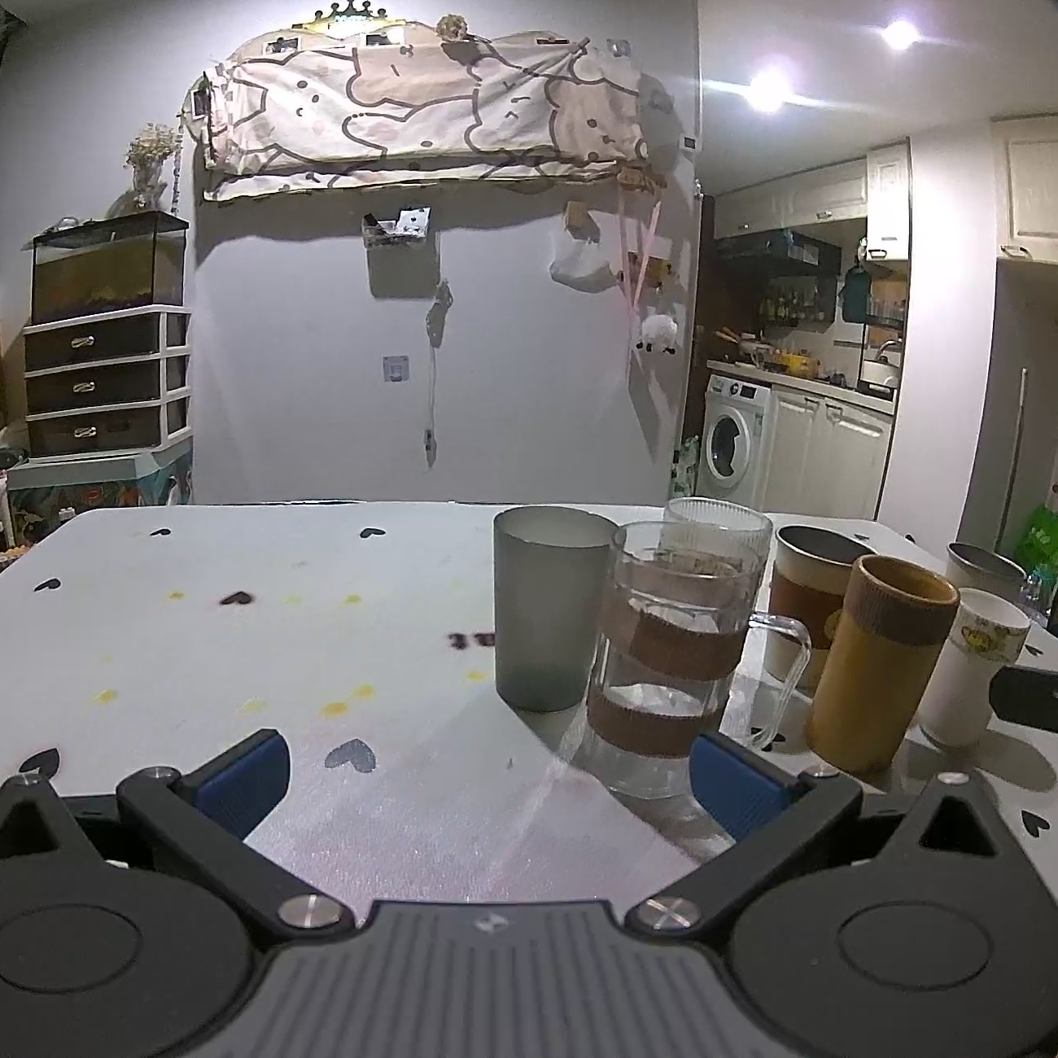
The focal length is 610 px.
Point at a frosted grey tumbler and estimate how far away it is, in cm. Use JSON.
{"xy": [548, 607], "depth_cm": 33.5}
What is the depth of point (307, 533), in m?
0.631
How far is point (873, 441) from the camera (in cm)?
188.5
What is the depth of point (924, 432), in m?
1.612
